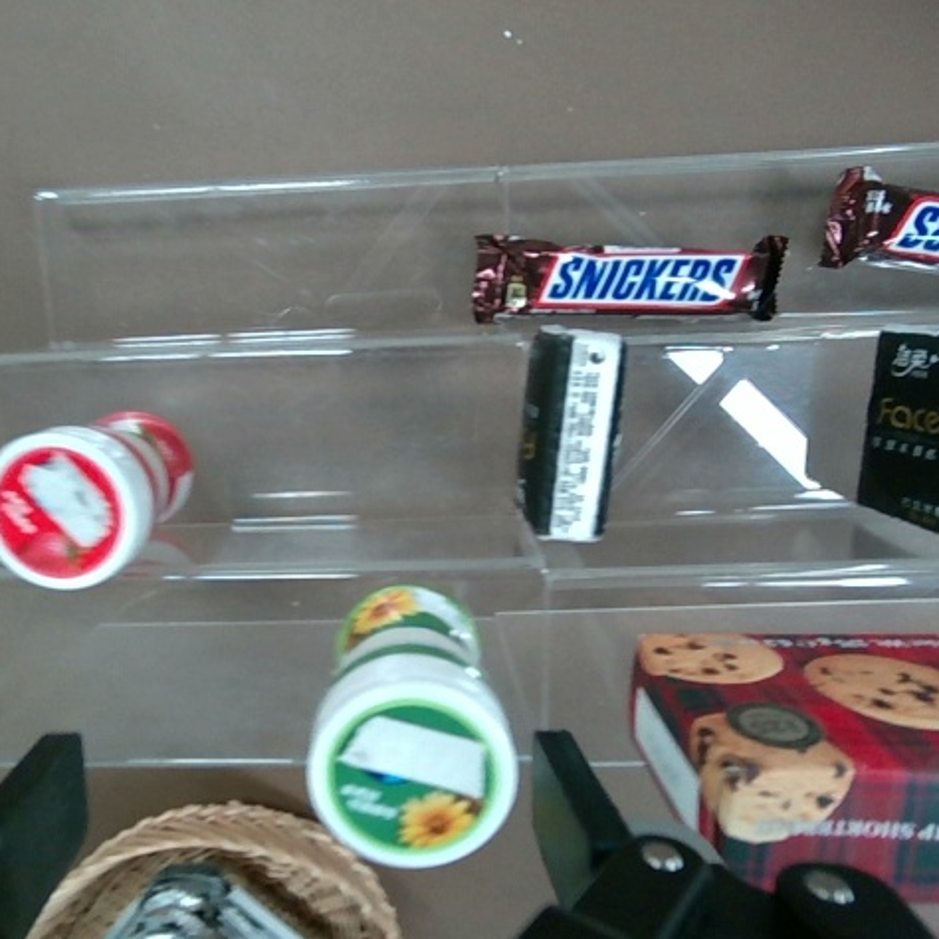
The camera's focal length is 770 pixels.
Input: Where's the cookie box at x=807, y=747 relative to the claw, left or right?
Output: Easy: right.
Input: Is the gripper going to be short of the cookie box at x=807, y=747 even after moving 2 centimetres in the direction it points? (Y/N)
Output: Y
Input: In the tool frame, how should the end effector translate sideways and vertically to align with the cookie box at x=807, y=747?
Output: Go 12.9 centimetres right and 2.5 centimetres down.
